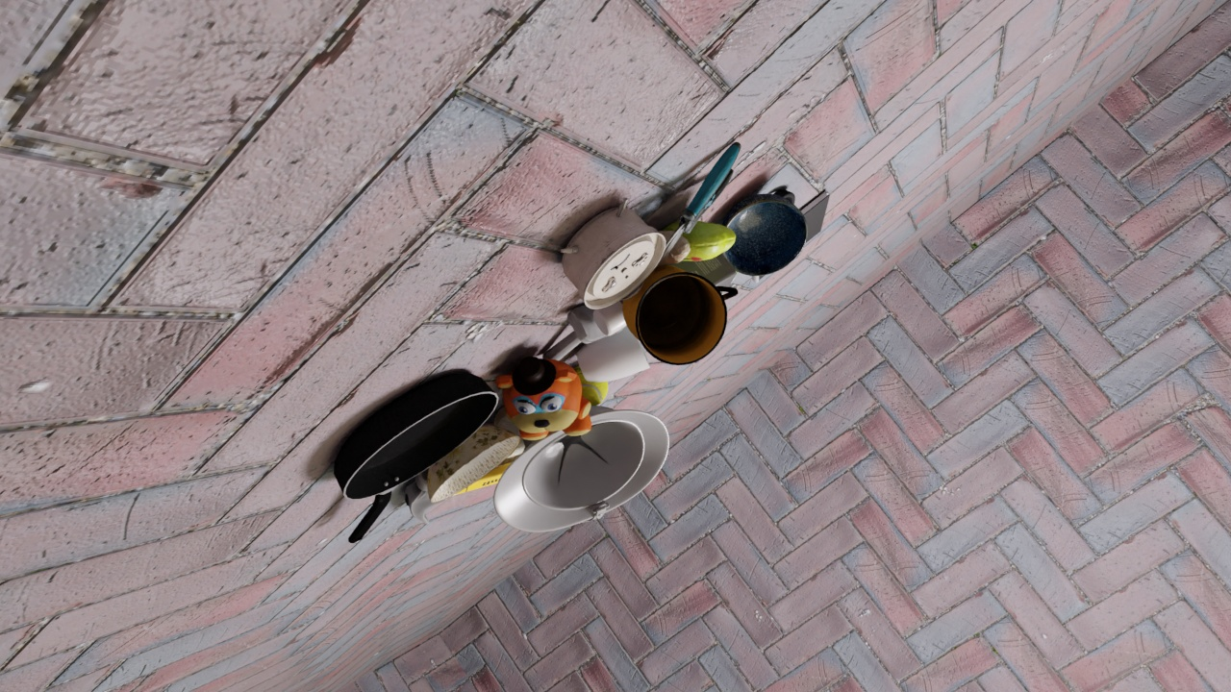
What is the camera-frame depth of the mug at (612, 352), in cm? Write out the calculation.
Edges: (581, 373), (643, 347)
True size parallel to the image plane ≈ 9.5 cm
Apparent size = sqrt((643 - 581)^2 + (373 - 347)^2) = 67 px
Focal length ≈ 880 px
Distance = focal length * true size / apparent size = 880 * 9.5 / 67 = 124.8 cm
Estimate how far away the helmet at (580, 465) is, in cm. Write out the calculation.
Edges: (495, 511), (668, 432)
True size parallel to the image plane ≈ 28.0 cm
Apparent size = sqrt((668 - 495)^2 + (511 - 432)^2) = 190 px
Distance = focal length * true size / apparent size = 880 * 28.0 / 190 = 129.7 cm
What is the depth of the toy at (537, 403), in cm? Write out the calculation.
Edges: (503, 404), (590, 404)
True size parallel to the image plane ≈ 11.1 cm
Apparent size = 590 - 503 = 87 px
Distance = focal length * true size / apparent size = 880 * 11.1 / 87 = 112.3 cm
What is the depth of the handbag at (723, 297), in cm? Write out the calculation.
Edges: (713, 284), (703, 358)
True size parallel to the image plane ≈ 11.9 cm
Apparent size = sqrt((713 - 703)^2 + (358 - 284)^2) = 75 px
Distance = focal length * true size / apparent size = 880 * 11.9 / 75 = 139.6 cm
